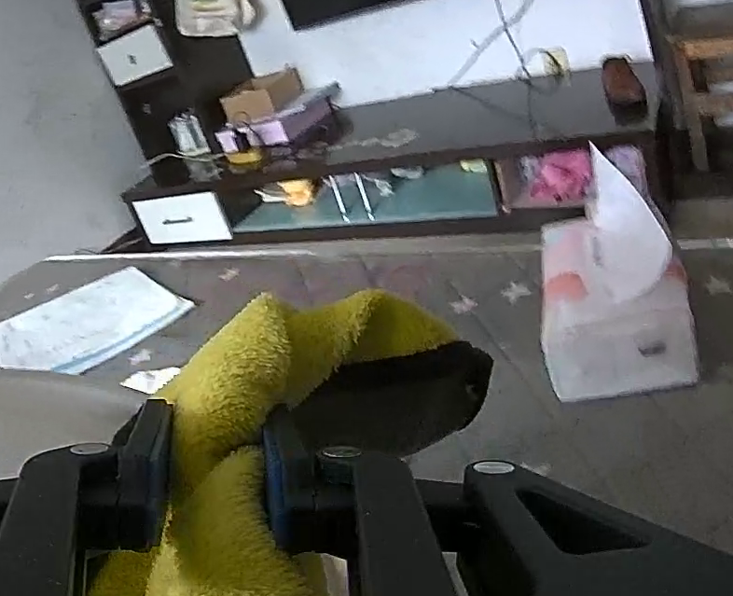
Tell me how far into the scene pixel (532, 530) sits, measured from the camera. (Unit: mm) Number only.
78
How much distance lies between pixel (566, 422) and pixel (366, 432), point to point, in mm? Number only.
261
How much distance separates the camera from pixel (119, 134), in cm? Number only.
270.1
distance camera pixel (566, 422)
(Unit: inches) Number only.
15.2
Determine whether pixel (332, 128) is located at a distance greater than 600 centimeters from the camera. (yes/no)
no
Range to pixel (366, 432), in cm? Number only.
15.7
